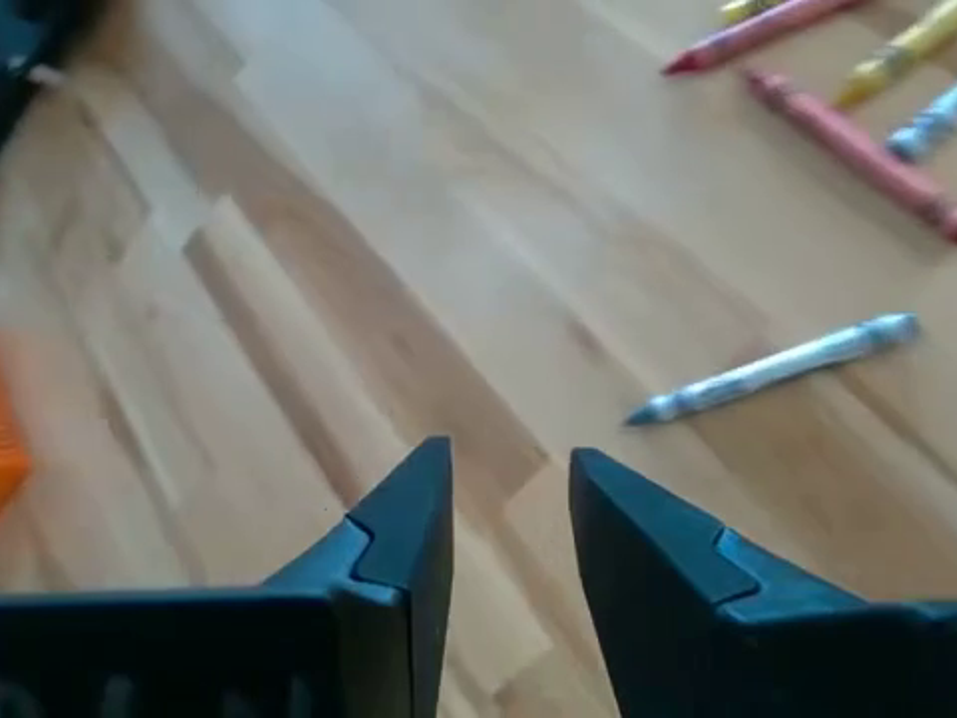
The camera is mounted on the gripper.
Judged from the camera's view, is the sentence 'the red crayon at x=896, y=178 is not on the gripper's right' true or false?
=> false
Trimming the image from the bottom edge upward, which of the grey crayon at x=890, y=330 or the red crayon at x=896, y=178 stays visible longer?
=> the red crayon
